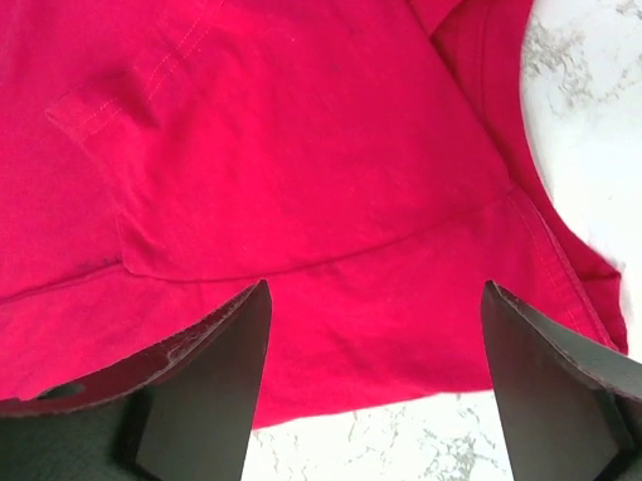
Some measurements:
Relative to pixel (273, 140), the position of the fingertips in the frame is lower.
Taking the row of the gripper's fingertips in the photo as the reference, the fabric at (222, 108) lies above it.
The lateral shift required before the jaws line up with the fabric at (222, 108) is 7.7 centimetres left.
